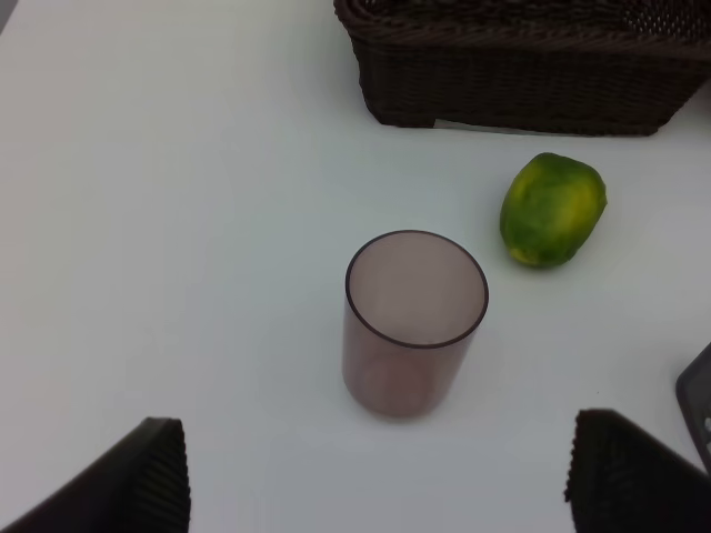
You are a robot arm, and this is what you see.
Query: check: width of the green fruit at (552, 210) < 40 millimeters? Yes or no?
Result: no
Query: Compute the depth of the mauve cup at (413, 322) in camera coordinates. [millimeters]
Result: 386
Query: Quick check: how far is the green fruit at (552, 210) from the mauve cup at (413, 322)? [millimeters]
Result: 121
